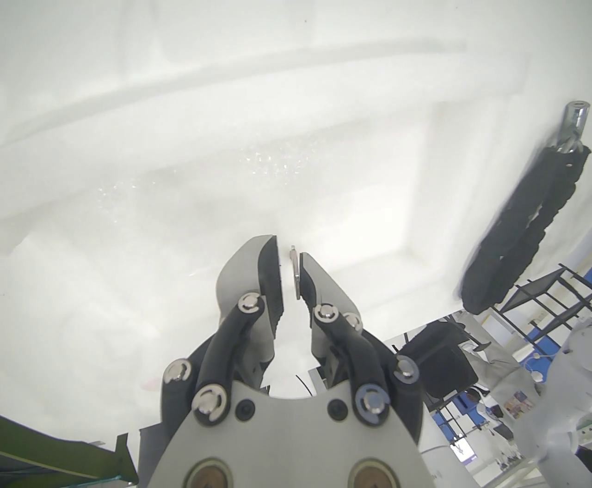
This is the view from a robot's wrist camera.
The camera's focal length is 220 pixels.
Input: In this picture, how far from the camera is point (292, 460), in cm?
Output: 4.9 centimeters.
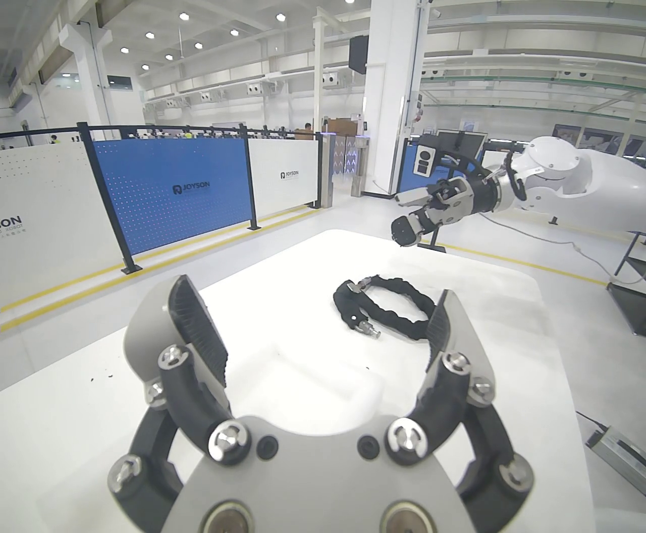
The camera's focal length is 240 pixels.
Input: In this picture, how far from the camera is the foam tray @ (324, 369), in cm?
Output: 28.0 centimeters.
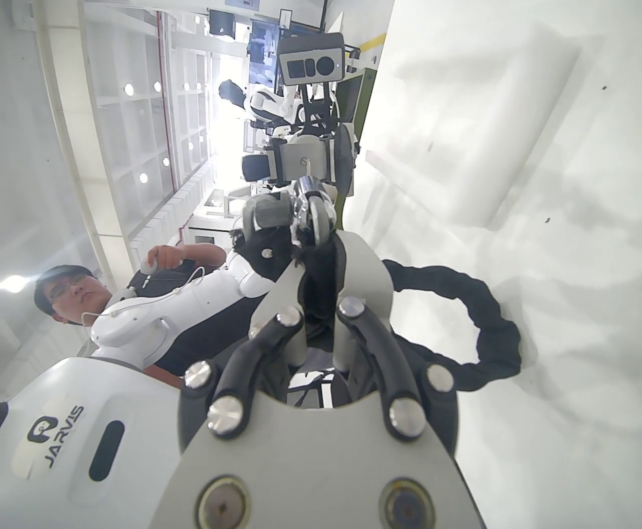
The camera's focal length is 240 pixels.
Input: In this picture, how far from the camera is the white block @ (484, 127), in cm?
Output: 18.7 centimeters.
